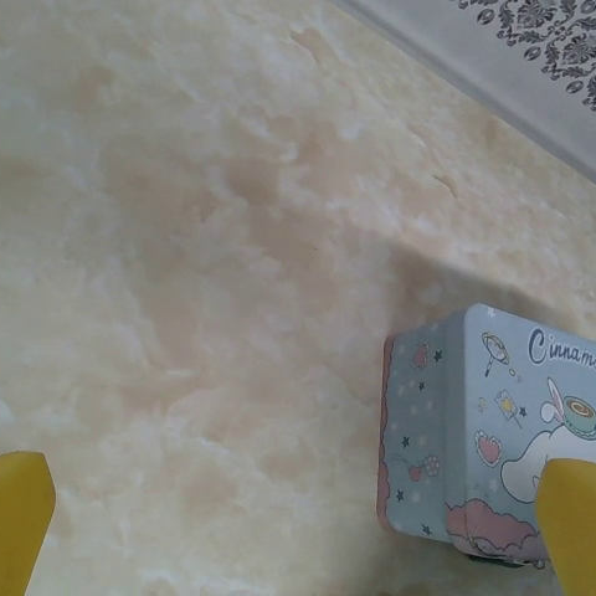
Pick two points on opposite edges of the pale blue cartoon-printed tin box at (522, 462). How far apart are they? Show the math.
True size ≈ 13.2 cm
Edge pixels: (516, 565), (531, 321)
Size in pixels = sqrt((531 - 516)^2 + (565 - 321)^2) = 244 px
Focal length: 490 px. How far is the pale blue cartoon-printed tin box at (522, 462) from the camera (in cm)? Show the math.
Distance from the camera = focal length * true size / size in pixels = 490 * 13.2 / 244 = 26.5 cm
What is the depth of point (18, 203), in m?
0.249
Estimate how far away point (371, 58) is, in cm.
40.9
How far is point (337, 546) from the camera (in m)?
0.275
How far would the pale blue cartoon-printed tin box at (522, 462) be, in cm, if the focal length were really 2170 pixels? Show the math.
Distance from the camera = focal length * true size / size in pixels = 2170 * 13.2 / 244 = 117.4 cm
